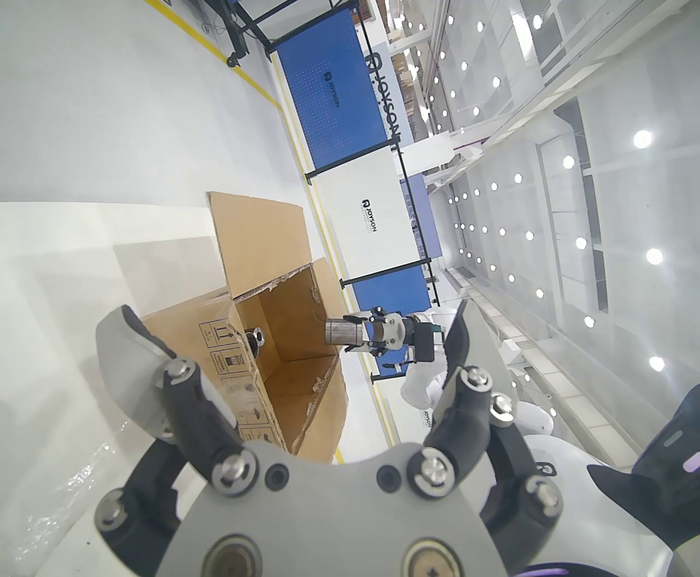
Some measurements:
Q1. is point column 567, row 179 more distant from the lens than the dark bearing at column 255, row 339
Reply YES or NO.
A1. YES

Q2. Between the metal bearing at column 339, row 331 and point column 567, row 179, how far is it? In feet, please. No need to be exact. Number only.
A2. 19

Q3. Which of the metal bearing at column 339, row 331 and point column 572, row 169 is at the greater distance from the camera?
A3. point column 572, row 169

